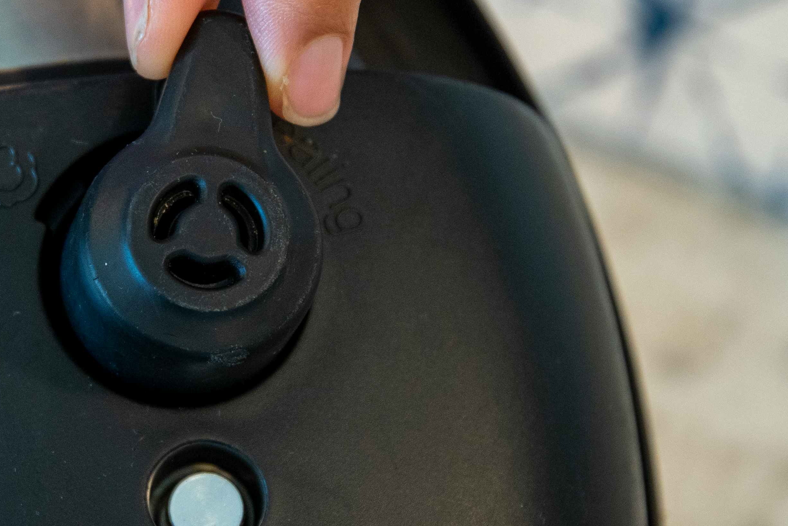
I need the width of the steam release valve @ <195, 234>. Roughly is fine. 32 millimeters
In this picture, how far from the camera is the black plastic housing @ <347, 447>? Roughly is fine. 226 millimeters
